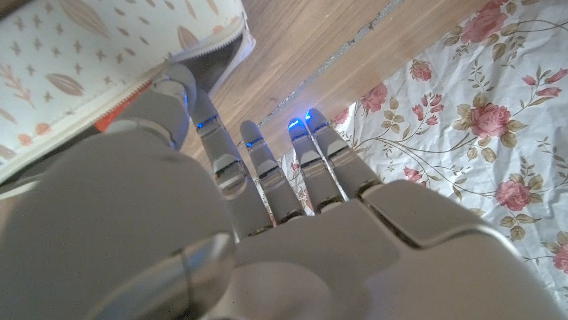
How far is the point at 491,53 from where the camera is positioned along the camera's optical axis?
1.248 ft

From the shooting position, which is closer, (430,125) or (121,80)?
(121,80)

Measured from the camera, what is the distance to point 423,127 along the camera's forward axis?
446 mm

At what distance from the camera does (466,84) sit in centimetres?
40.3

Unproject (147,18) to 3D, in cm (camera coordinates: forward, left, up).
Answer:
(10.3, 6.1, 5.8)

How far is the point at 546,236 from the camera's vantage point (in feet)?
1.167

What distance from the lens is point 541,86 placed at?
34.5 cm

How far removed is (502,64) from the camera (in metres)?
0.372

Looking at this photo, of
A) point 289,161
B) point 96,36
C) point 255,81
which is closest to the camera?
point 96,36

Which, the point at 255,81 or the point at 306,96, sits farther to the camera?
the point at 306,96

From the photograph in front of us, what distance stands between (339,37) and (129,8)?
203mm

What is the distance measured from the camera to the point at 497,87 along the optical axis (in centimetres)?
37.6

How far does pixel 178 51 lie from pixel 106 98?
3.9cm

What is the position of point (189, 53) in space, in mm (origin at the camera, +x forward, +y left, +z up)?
(117, 49, 50)

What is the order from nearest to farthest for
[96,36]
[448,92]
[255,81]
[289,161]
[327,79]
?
[96,36], [255,81], [327,79], [448,92], [289,161]

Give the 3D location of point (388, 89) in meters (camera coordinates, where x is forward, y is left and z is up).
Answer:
(0.484, -0.228, 0.141)

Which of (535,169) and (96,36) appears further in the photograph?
(535,169)

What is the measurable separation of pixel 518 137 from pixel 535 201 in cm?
10.1

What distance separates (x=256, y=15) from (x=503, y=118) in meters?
0.445

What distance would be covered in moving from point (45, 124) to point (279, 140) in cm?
40.0

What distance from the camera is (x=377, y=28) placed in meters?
0.271

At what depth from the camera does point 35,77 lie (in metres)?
0.099

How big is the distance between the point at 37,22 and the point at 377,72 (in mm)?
436
